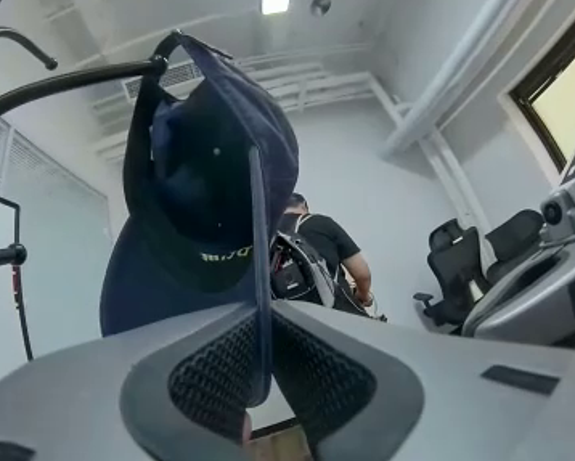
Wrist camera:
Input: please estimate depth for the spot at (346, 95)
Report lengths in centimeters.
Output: 223.9 cm.
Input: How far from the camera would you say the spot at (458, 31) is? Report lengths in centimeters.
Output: 133.4 cm.
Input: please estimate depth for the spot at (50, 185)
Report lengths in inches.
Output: 43.2 in.
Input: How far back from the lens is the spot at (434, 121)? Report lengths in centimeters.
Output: 198.7 cm.
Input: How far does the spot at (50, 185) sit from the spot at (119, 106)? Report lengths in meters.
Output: 1.165 m.
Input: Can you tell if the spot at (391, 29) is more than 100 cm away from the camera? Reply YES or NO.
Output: YES.
